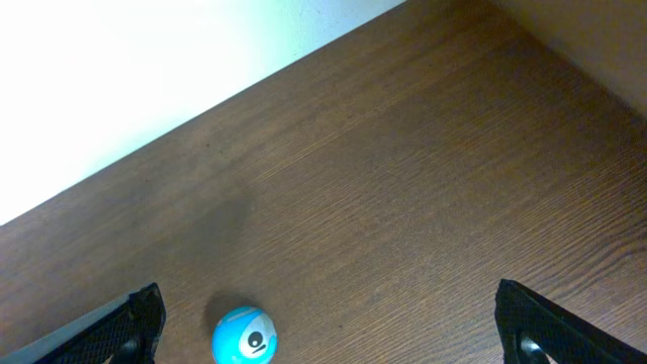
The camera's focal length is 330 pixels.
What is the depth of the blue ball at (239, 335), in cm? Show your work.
Actual size ≈ 5.6 cm
Edges: (213, 335), (276, 335)
Apparent size = 276 − 213 = 63 px
Distance = focal length × actual size / apparent size = 330 × 5.6 / 63 = 29.3 cm
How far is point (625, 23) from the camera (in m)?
0.34
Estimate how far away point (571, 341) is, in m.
0.06
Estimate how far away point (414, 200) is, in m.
0.36
